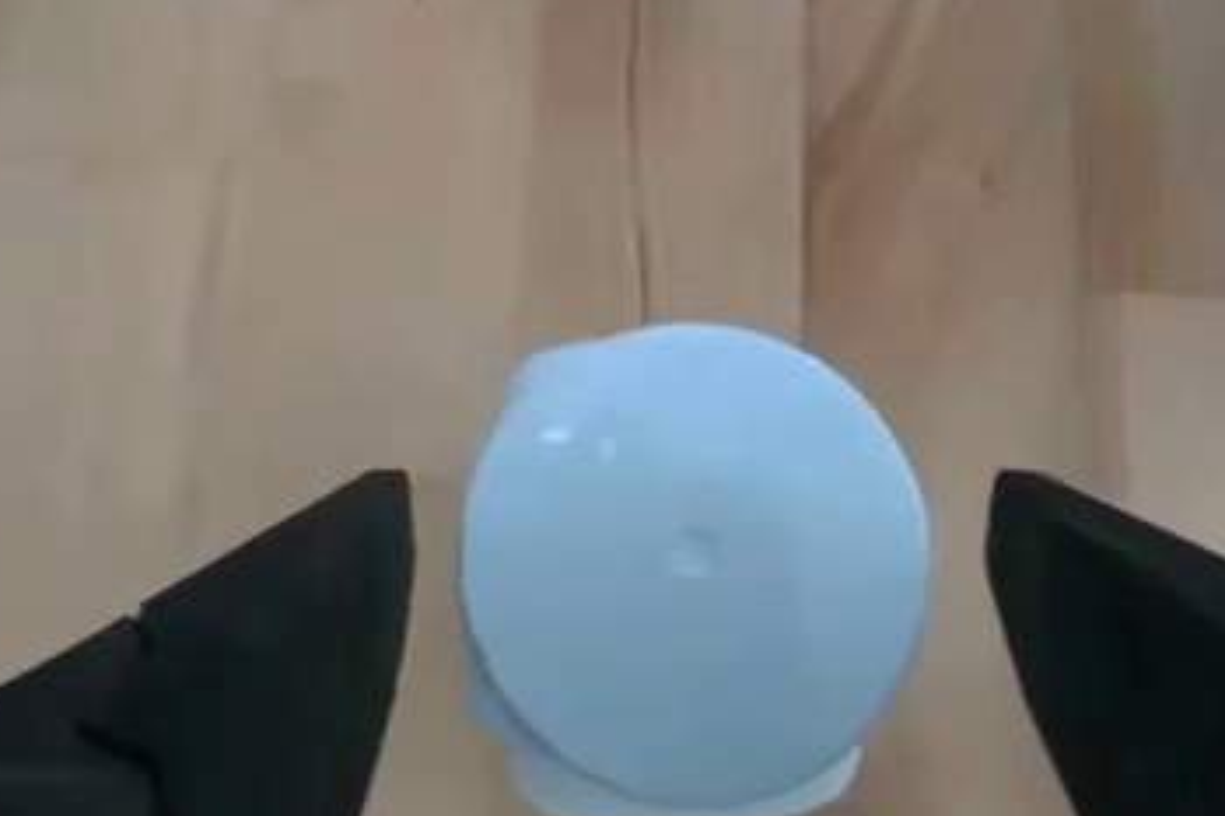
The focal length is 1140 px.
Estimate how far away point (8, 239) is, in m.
0.189
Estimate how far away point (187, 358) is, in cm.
18.4
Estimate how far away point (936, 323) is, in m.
0.186
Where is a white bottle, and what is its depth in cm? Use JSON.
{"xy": [698, 509], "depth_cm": 9.4}
